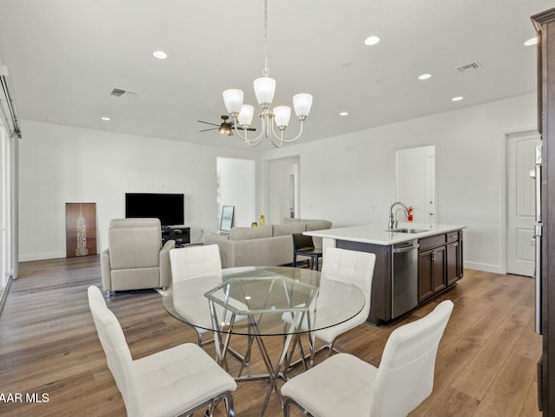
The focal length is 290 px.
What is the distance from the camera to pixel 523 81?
4166 mm

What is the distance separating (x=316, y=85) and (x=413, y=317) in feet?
10.2

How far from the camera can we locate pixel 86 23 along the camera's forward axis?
2.61 meters

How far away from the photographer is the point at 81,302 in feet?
11.6

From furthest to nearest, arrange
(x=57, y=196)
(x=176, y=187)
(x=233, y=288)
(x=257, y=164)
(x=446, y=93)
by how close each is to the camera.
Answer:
(x=257, y=164) → (x=176, y=187) → (x=57, y=196) → (x=446, y=93) → (x=233, y=288)

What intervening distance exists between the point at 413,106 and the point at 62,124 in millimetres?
6887

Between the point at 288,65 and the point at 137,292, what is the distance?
354cm

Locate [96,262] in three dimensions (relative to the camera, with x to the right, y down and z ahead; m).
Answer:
(-3.64, 1.07, 5.74)

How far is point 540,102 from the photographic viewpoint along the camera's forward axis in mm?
1572

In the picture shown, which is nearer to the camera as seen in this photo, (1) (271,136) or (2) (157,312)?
(2) (157,312)

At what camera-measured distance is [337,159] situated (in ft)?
24.0

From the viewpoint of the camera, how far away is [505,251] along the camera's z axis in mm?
4998

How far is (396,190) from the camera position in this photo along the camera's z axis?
620 cm

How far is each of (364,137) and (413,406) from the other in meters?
6.24

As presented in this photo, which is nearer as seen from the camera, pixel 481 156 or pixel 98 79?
pixel 98 79

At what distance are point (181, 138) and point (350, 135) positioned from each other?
13.7 feet

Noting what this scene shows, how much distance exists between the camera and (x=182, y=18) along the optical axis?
8.36 feet

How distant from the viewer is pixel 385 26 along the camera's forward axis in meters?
2.76

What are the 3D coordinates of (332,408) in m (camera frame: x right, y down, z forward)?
(0.21, 0.78, 1.17)

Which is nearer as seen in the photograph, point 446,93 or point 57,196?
point 446,93

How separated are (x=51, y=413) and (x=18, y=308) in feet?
7.70

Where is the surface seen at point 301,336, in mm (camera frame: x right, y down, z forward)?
(211, 1129, 2618)

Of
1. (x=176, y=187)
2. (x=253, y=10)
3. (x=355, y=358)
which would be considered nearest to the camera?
(x=355, y=358)
